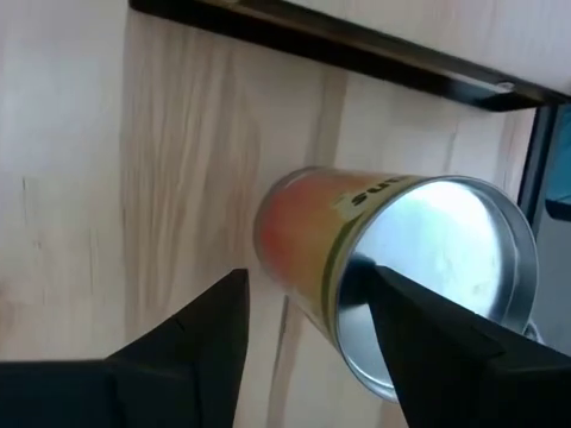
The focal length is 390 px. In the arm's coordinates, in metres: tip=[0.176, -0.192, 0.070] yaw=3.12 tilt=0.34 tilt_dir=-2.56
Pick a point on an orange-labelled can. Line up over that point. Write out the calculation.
Orange-labelled can: at (308, 235)
Spot straight below the gripper: (309, 285)
Gap right in the image ≈ 0.006 m
Gap up in the image ≈ 0.011 m
Image right, in the arm's axes = (cos(yaw), sin(yaw)) = (cos(3.12), sin(3.12)) = (-1.000, 0.022)
Image up, in the arm's axes = (-sin(yaw), cos(yaw)) = (-0.022, -1.000)
Move = gap right × image right + gap up × image up = 0.006 × (-1.000, 0.022) + 0.011 × (-0.022, -1.000) = (-0.006, -0.011) m
New position = tip + move = (0.176, -0.192) + (-0.006, -0.011) = (0.170, -0.203) m
Length of the move = √((-0.006)² + (-0.011)²) = 0.013 m
Lined up already (within 0.02 m)? 0.013 < 0.02, so yes
